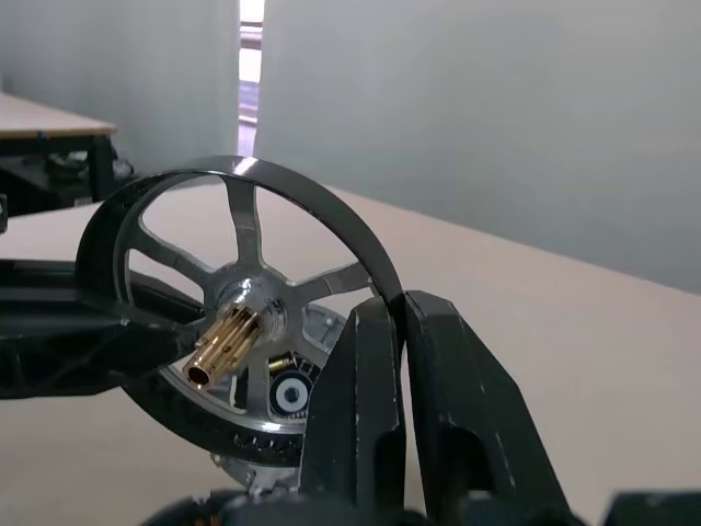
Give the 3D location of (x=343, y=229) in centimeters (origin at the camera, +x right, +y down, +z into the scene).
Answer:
(0.0, -0.7, 9.1)

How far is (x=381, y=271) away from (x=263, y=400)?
66 mm

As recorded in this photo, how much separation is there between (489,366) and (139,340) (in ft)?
0.291

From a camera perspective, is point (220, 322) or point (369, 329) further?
point (220, 322)

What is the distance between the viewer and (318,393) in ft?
0.220

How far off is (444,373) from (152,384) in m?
0.107

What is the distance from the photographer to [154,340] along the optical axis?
0.375 ft

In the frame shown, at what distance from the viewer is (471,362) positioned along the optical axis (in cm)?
7.0

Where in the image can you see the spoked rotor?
(236, 311)

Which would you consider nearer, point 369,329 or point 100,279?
point 369,329

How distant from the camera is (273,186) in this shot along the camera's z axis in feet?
0.300

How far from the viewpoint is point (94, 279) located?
0.443 ft

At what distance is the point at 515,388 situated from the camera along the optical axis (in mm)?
67

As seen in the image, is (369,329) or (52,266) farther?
(52,266)

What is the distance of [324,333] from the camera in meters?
0.121

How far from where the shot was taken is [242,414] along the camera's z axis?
0.460ft

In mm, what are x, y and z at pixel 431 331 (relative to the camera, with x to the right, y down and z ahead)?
(15, 12, 76)

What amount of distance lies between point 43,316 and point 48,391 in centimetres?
2.0
